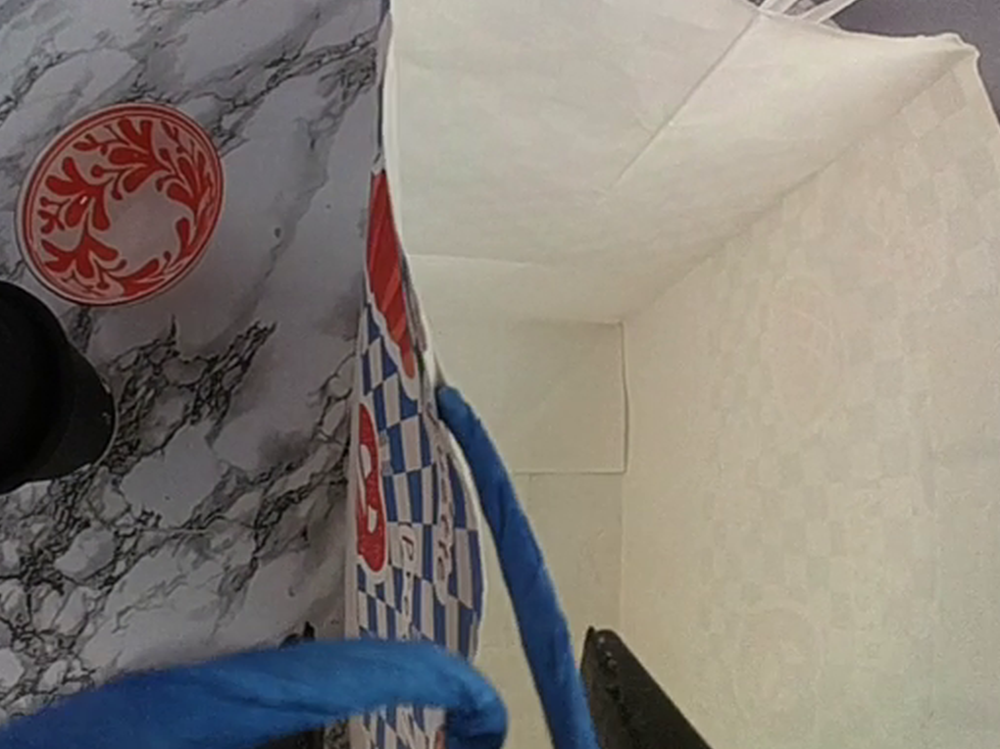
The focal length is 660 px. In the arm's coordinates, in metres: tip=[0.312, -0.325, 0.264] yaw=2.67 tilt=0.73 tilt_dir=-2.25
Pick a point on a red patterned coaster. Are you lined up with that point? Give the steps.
Red patterned coaster: pixel (120, 204)
Where the gripper would land, going straight down: (368, 555)
Gap right in the image: about -0.150 m
Gap up in the image: about 0.188 m
Image right, in the arm's axes = (cos(yaw), sin(yaw)) = (cos(2.67), sin(2.67)) = (-0.891, 0.454)
Image up, in the arm's axes = (-sin(yaw), cos(yaw)) = (-0.454, -0.891)
Move = gap right * image right + gap up * image up = -0.150 * (-0.891, 0.454) + 0.188 * (-0.454, -0.891) = (0.048, -0.236) m
Target = tip + move = (0.312, -0.325) + (0.048, -0.236) = (0.360, -0.561) m
Distance to move = sqrt(0.048^2 + (-0.236)^2) = 0.241 m
Lined up (within 0.02 m)? 0.241 >= 0.02, so no
